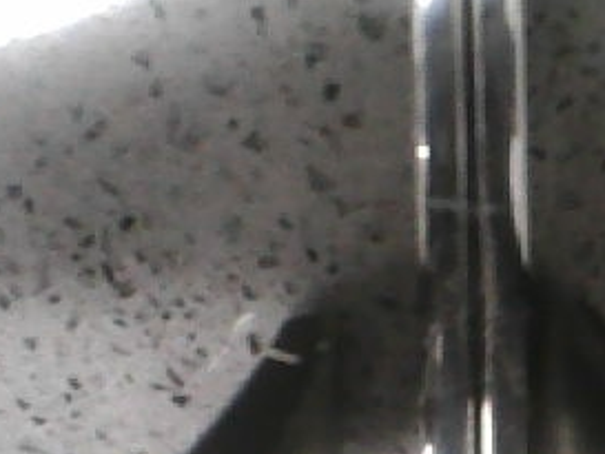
Of point (300, 424) and point (32, 335), nearest the camera position is point (300, 424).
From the viewpoint of this photo, point (12, 213) is 11.9 cm away.
The distance separating point (453, 80) and point (577, 346) is roughly 2.9 cm.
The distance between the camera and point (453, 80) comes out to 11.0 cm.
The depth of point (577, 346) is 10.2 cm.
